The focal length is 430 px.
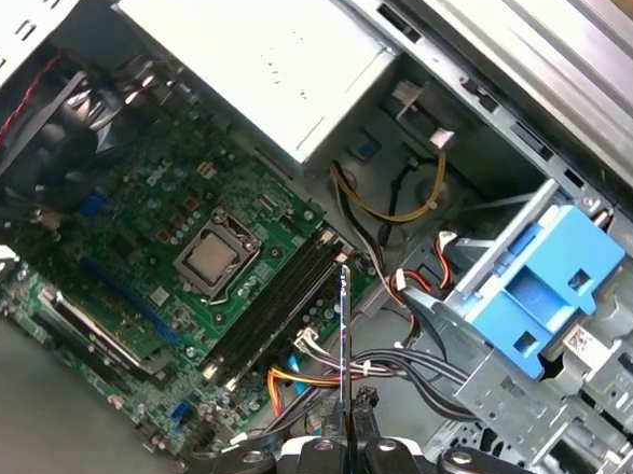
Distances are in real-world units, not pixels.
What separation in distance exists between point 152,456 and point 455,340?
26.7 centimetres

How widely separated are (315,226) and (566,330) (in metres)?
0.206

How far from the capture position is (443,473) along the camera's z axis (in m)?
0.093

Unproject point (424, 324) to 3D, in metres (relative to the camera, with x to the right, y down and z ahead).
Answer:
(0.077, 0.063, 0.304)

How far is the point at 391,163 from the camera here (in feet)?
1.249

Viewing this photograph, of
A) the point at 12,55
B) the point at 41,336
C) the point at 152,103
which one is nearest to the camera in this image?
the point at 12,55

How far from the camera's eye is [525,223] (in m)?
0.222

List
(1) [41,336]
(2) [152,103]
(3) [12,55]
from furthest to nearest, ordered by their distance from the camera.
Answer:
(1) [41,336] → (2) [152,103] → (3) [12,55]

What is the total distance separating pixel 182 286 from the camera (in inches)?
14.54

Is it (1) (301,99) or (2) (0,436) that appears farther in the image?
(2) (0,436)

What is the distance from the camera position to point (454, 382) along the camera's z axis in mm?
302

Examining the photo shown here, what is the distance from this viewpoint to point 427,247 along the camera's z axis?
0.374 m

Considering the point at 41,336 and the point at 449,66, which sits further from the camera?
the point at 41,336

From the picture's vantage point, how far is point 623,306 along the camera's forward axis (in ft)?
0.732

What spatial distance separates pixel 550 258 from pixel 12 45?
29.2cm

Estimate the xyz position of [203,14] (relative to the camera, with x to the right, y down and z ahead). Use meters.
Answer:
(-0.060, -0.118, 0.229)

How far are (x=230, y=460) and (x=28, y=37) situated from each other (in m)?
0.230

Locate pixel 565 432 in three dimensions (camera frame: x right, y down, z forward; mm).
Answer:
(146, 115, 243)

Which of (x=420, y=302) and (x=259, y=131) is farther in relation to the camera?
(x=420, y=302)

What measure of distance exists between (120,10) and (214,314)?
23.4cm

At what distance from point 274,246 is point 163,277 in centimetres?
10.0

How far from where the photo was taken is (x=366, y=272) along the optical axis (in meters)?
0.370

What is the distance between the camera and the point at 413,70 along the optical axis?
0.244m
